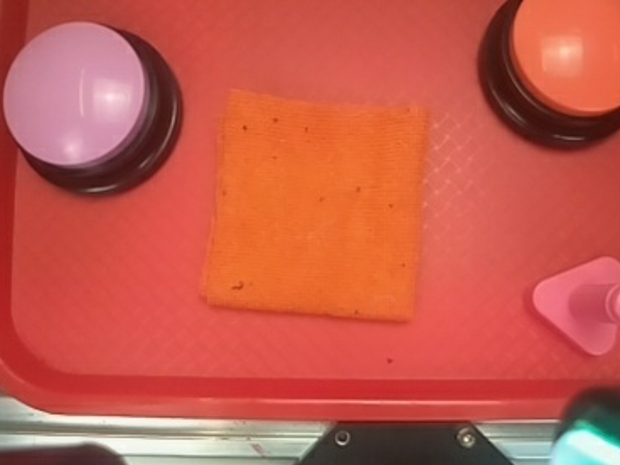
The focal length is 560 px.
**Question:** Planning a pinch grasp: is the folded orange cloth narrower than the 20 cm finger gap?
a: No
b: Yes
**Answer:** b

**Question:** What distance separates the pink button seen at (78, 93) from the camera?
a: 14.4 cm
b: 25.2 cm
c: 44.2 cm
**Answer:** b

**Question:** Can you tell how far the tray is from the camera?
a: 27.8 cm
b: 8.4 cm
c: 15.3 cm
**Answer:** a

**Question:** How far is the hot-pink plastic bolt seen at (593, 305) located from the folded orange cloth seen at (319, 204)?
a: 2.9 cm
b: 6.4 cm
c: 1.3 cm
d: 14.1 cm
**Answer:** d

